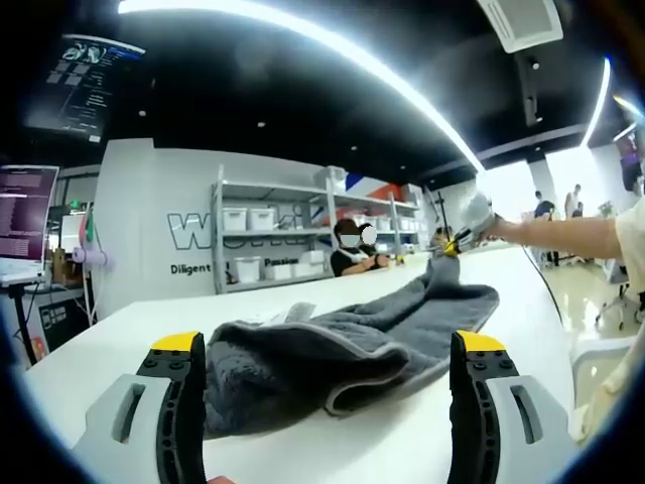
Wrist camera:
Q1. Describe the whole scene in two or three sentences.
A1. A wide fisheye view shows a white table with a rumpled dark grey cloth on it, framed by two gripper fingers with yellow tips. An arm reaches in from the right, with a gripping tool near the far end of the cloth. Behind the table are metal shelves holding white bins, a wall with lettering, a few people, and bright strip lights on a black ceiling.

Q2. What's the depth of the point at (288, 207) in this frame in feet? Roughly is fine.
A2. Maybe 11 ft.

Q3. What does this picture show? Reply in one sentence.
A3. A crumpled dark grey towel lies on a white table between two gripper jaws, in a room with shelves and people in the background.

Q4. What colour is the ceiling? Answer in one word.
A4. Black

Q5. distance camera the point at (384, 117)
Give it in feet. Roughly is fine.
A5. Maybe 9 ft.

